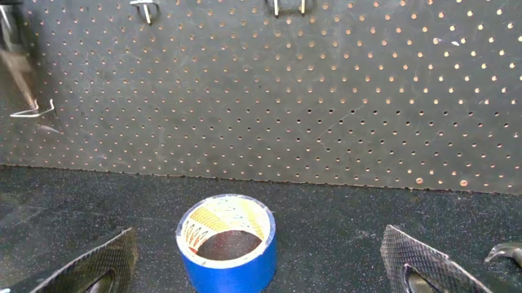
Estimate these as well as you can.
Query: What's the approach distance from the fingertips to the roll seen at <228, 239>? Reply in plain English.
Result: Looking down the gripper's axis, the fingertips are behind the roll seen at <228, 239> by 0.138 m.
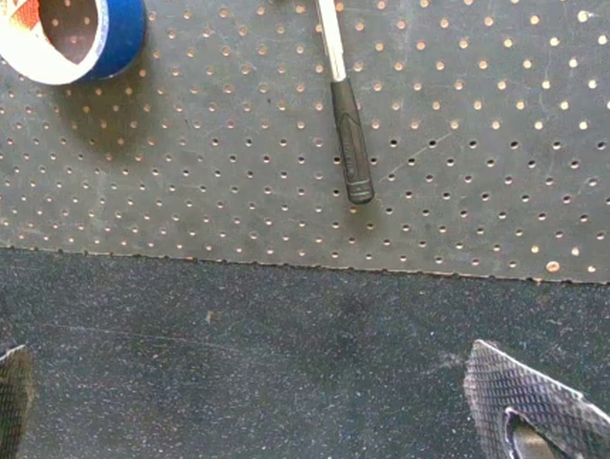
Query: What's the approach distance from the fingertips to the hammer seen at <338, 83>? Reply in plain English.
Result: Looking down the gripper's axis, the fingertips are behind the hammer seen at <338, 83> by 0.224 m.
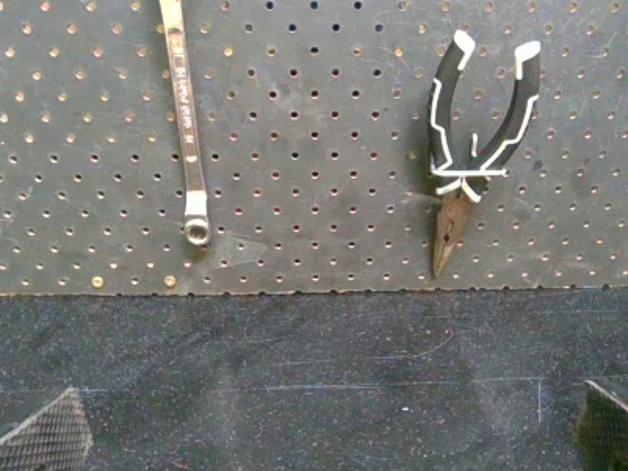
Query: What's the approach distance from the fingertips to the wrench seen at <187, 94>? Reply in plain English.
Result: Looking down the gripper's axis, the fingertips are behind the wrench seen at <187, 94> by 0.239 m.
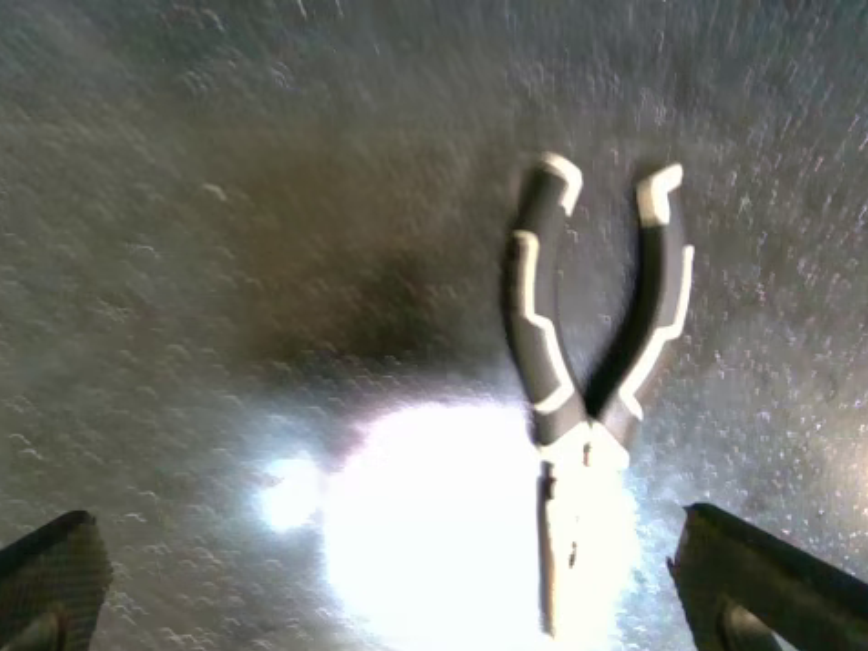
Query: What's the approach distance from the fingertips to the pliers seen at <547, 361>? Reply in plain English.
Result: Looking down the gripper's axis, the fingertips are behind the pliers seen at <547, 361> by 0.109 m.
